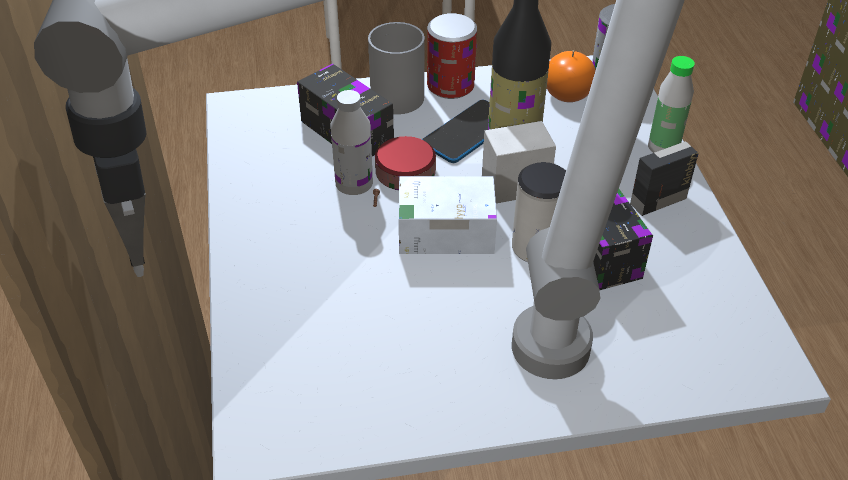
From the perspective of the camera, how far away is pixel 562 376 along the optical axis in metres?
1.095

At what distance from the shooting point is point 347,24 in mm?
3158

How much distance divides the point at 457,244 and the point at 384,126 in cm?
23.5

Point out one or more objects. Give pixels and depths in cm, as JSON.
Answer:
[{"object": "can", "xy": [404, 160], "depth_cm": 132.1}, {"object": "mug", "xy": [397, 67], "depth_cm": 139.0}]

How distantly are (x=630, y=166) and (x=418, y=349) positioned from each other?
447 millimetres

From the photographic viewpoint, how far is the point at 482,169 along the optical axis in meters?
1.334

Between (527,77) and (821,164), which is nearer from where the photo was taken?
(527,77)

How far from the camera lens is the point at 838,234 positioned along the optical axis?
8.100ft

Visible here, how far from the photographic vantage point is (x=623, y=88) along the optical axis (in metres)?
0.835

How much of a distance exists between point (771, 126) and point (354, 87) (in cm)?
179.5

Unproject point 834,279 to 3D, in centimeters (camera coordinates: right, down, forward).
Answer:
(100.9, 9.7, 235.8)

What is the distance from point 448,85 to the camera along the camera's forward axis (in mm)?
1456

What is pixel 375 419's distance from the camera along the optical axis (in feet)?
3.489

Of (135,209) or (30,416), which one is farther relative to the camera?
(30,416)

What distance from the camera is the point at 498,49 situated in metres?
1.244

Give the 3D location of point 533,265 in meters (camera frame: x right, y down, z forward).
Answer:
(0.117, 0.027, 1.029)

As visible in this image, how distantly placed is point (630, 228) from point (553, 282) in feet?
0.711

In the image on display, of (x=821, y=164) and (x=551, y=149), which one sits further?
(x=821, y=164)
